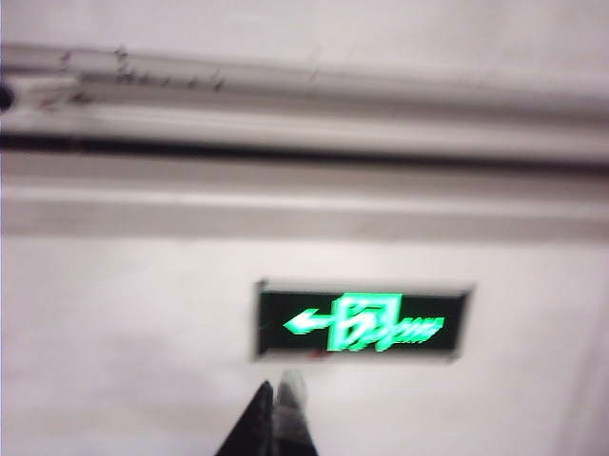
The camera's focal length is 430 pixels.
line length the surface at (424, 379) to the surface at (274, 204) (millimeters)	275
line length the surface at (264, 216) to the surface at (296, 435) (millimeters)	309
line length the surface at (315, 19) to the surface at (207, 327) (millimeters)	295
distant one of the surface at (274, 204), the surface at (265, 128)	surface at (274, 204)
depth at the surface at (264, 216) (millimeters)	384
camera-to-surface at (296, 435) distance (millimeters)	81
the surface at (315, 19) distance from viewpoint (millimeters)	304
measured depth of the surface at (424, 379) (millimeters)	491
